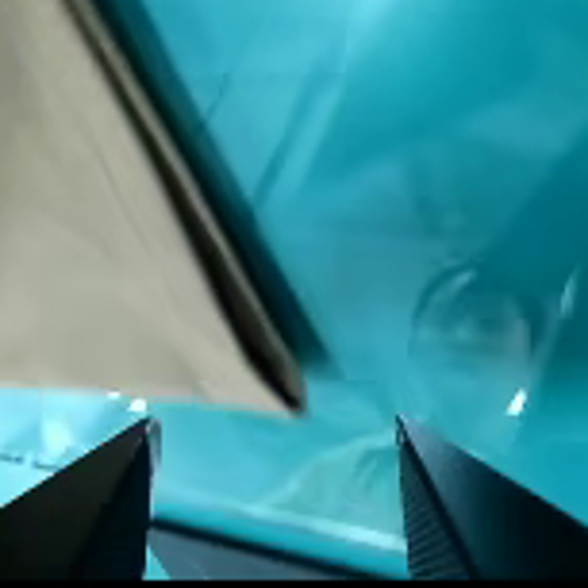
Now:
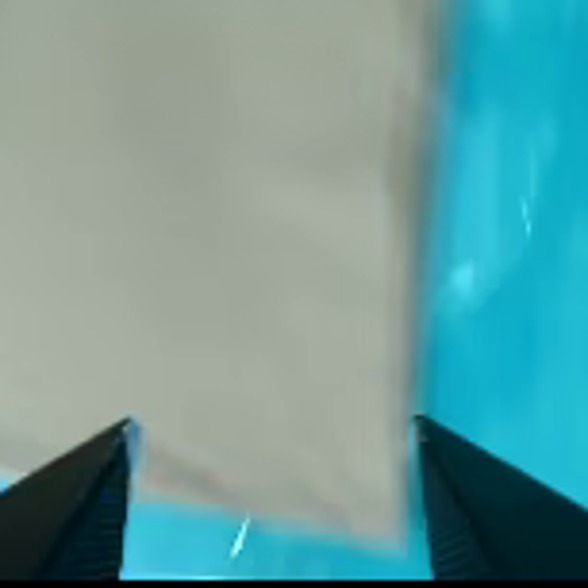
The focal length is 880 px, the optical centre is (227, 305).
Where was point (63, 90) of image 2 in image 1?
out of view
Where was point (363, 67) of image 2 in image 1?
out of view
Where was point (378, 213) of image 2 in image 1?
out of view
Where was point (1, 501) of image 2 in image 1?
on the gripper
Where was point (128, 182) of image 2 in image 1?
out of view
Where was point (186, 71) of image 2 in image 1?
out of view
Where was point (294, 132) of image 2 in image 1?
out of view
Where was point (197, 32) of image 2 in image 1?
out of view
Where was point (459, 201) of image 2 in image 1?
out of view
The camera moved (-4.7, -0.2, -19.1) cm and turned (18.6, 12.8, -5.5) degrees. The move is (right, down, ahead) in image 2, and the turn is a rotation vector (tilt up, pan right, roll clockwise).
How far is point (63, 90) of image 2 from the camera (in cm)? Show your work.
In image 1: out of view, so can't triangulate
Depth ≈ 32.1 cm
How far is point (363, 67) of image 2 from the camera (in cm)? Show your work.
In image 1: out of view, so can't triangulate
Depth ≈ 29.1 cm
